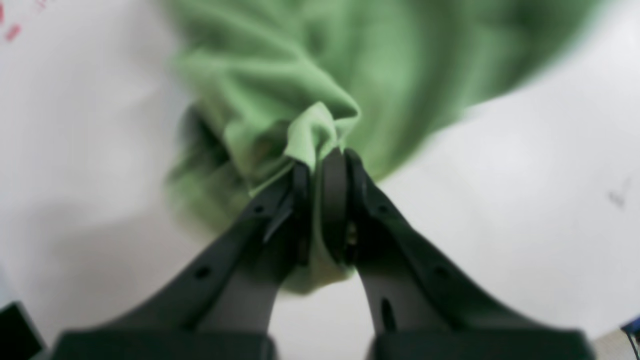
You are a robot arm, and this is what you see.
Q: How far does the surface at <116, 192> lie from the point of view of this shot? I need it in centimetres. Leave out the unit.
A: 22.2
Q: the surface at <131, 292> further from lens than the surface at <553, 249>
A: yes
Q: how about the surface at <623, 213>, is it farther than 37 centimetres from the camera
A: no
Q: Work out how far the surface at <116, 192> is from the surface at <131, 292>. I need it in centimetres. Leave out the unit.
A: 9.4
